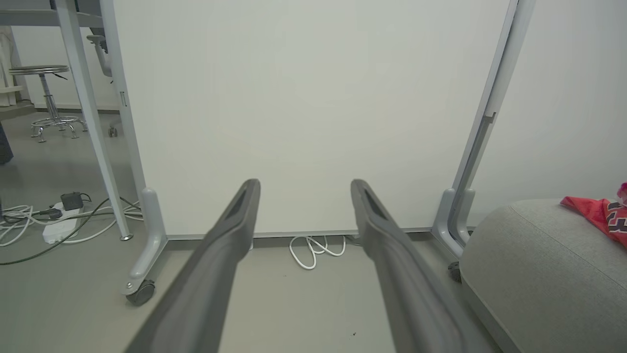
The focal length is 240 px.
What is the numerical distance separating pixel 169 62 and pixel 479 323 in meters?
1.011

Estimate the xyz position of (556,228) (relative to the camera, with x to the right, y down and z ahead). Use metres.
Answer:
(0.474, 0.116, 0.448)

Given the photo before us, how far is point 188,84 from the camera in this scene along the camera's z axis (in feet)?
1.924

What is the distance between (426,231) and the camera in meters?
0.895

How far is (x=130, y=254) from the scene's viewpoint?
30.23 inches

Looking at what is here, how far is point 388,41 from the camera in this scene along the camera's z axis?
1.974ft

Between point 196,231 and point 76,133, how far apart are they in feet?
6.409

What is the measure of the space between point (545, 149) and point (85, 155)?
2.367 meters

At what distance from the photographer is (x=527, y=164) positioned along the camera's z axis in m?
0.813

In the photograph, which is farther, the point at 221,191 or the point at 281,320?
the point at 221,191

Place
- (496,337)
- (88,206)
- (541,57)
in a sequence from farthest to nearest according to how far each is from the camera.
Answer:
(88,206), (541,57), (496,337)

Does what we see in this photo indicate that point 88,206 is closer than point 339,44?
No

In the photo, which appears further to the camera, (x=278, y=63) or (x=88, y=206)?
(x=88, y=206)

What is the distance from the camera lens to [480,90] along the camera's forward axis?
68.7 cm

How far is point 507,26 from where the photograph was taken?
621 millimetres

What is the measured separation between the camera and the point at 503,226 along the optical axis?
529mm

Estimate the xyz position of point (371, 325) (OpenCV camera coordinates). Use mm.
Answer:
(149, 403, 608)

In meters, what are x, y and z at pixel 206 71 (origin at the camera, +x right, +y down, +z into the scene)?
(-0.261, -0.239, 0.580)

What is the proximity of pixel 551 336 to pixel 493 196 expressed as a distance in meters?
0.564

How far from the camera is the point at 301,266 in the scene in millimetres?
770

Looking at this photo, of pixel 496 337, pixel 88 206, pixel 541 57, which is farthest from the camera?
pixel 88 206

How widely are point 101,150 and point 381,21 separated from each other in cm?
89.3

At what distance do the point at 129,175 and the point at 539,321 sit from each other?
5.553 ft
